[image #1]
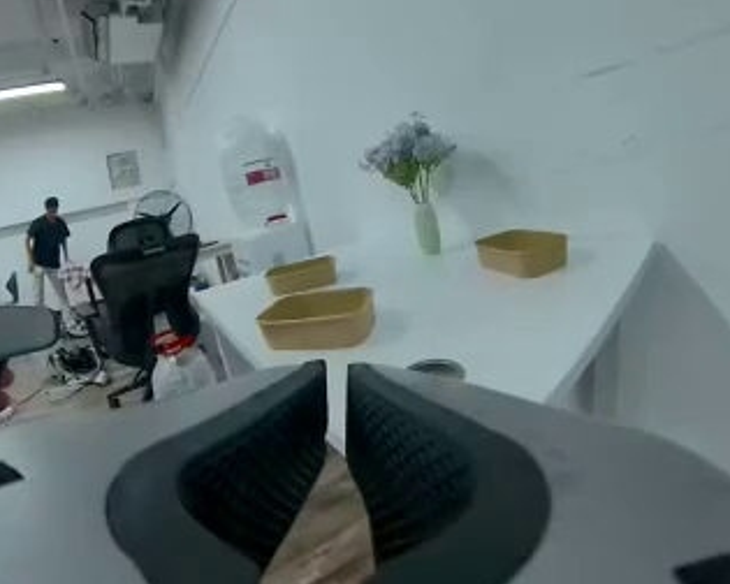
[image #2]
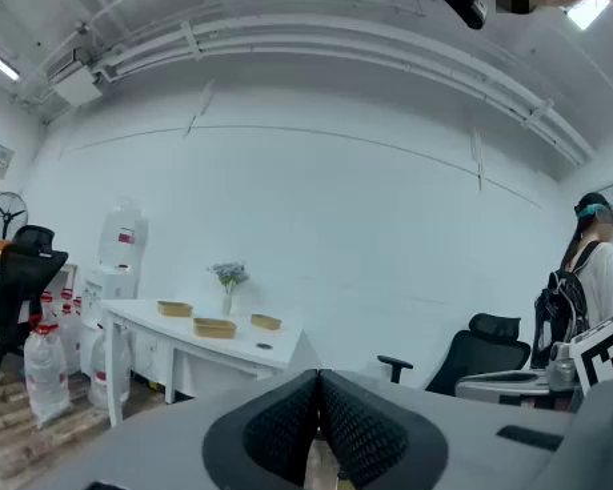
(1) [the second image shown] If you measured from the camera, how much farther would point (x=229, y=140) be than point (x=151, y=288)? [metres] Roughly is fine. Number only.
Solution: 0.25
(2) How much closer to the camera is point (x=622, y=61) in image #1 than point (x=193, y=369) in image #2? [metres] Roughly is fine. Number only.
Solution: 0.69
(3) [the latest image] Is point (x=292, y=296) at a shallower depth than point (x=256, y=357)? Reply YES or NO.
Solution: NO
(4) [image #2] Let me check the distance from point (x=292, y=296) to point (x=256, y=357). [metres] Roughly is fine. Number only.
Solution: 0.64
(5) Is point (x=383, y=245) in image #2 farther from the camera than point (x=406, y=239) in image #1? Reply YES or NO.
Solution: YES
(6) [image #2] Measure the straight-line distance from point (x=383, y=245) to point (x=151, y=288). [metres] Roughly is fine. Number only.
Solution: 1.71
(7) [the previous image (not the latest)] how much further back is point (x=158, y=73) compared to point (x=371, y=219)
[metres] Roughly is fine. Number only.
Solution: 2.55
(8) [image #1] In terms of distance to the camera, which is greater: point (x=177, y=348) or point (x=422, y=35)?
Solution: point (x=177, y=348)
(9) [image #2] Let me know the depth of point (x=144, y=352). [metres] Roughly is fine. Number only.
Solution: 1.19
